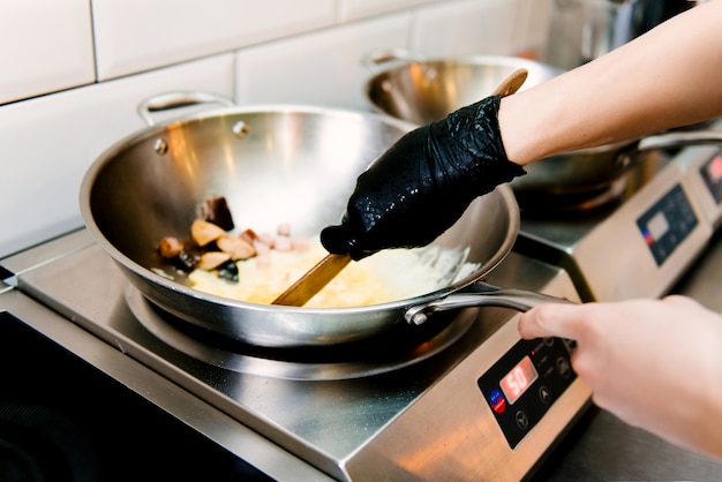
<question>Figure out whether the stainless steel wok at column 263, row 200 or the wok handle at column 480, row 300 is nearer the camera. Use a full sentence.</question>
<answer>Of the wok handle at column 480, row 300 and the stainless steel wok at column 263, row 200, the lower depth value goes to the wok handle.</answer>
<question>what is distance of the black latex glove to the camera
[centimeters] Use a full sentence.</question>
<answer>Measured from the camera, the black latex glove is 86.7 cm away.</answer>
